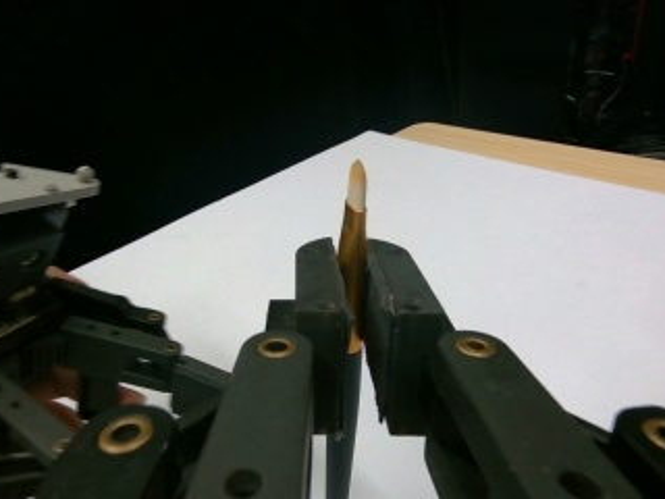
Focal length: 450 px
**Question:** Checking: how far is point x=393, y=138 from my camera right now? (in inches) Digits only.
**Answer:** 24.0

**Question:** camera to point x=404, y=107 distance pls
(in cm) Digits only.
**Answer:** 153.5

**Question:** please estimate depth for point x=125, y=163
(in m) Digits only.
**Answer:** 1.106

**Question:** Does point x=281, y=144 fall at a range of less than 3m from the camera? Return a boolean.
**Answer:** true

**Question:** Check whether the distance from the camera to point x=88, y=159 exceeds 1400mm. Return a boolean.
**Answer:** false

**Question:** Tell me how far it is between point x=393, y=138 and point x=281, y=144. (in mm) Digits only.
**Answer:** 902

